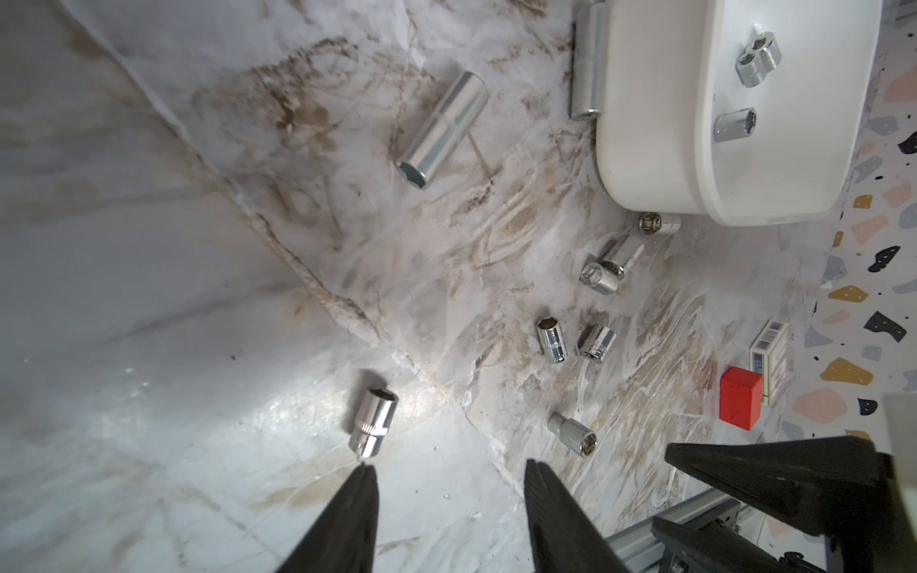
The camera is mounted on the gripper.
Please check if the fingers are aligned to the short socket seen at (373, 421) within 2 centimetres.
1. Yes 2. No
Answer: 2. No
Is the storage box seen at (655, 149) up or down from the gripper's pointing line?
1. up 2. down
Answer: 1. up
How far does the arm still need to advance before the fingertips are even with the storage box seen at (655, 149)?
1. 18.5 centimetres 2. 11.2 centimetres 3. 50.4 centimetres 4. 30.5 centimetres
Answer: 2. 11.2 centimetres
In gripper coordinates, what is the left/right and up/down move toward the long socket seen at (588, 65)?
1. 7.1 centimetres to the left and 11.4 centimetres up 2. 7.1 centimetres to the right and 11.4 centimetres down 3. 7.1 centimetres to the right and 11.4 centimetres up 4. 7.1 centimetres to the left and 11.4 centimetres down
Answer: 3. 7.1 centimetres to the right and 11.4 centimetres up
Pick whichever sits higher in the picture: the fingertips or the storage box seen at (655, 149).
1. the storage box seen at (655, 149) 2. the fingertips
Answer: 1. the storage box seen at (655, 149)
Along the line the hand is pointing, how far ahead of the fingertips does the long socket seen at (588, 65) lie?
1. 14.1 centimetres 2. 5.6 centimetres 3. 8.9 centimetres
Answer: 1. 14.1 centimetres
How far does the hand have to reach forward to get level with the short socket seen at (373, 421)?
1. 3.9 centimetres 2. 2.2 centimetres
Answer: 1. 3.9 centimetres
